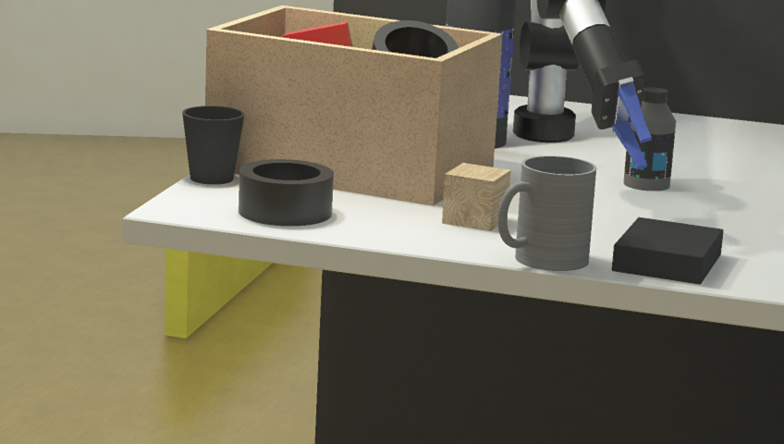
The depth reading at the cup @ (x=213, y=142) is 2.25 m.
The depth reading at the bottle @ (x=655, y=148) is 2.33 m.
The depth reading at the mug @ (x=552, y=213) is 2.00 m.
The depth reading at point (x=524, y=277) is 2.02 m.
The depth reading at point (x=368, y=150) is 2.25 m.
